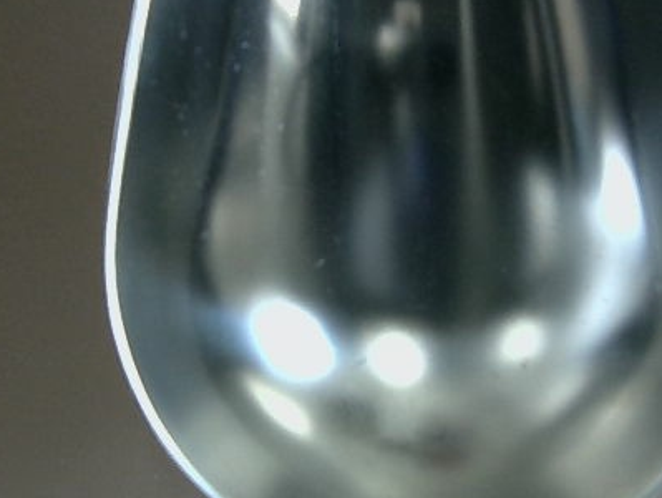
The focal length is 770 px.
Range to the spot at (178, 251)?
The camera is 13.8 cm from the spot at (178, 251).
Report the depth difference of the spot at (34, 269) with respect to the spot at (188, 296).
Around 5.1 cm deeper.
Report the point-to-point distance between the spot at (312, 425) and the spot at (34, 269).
My estimate is 9.2 cm.
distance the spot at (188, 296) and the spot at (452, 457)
roughly 5.4 cm
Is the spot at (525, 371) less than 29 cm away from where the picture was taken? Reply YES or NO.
YES
